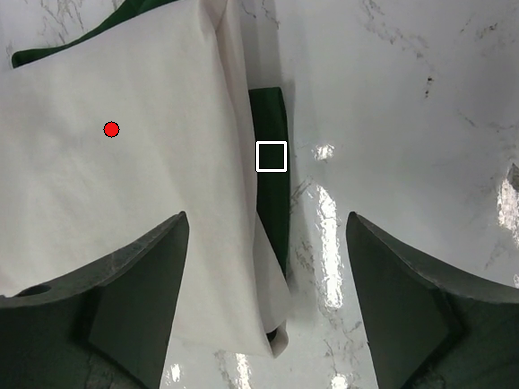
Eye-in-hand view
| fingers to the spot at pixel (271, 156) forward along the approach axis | 56 millimeters |
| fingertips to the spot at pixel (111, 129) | 133 millimeters |
